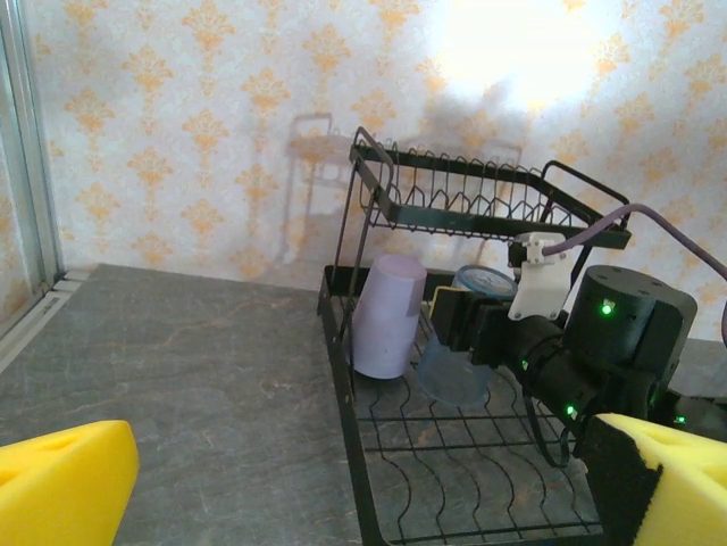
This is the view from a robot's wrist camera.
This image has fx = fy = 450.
- what's the forward distance to the dish rack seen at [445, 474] from the fingertips along the gripper's pointing direction
Tell me briefly.
- About 9.3 in along the axis.
- If I want the jaws centered on the dish rack vertically in the wrist view, how far up or down do I go? Answer in a sentence.
- Go 11.5 in down.
- Is the dish rack to the gripper's left or to its right? Tell me briefly.
- Right, I think.
- Is the light blue cup on the gripper's right or left side? Tell me briefly.
- My answer: right.
- Report the distance the light blue cup lies ahead of the fingertips along the gripper's heading. Tell me briefly.
- 12.6 in.
